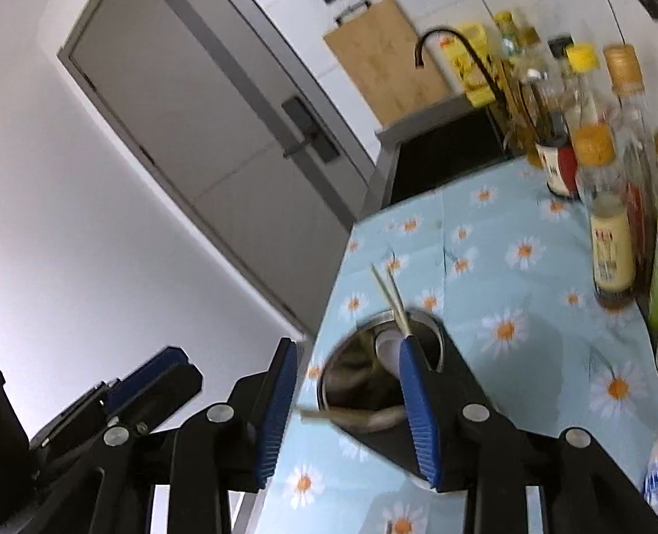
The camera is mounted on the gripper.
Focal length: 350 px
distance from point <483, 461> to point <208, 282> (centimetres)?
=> 175.6
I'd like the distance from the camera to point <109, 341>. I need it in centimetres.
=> 118.2
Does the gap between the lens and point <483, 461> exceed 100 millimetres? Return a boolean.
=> false
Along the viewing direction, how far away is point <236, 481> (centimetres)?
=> 7.1
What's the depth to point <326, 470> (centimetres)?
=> 37.8
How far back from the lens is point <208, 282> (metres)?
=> 1.696
